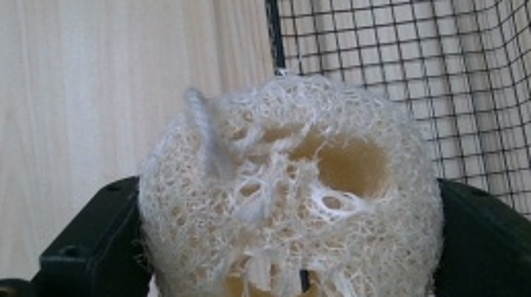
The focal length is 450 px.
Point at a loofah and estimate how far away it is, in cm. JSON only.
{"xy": [290, 187], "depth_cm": 7.9}
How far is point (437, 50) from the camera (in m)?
0.281
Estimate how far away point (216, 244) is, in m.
0.078
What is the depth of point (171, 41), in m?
0.289
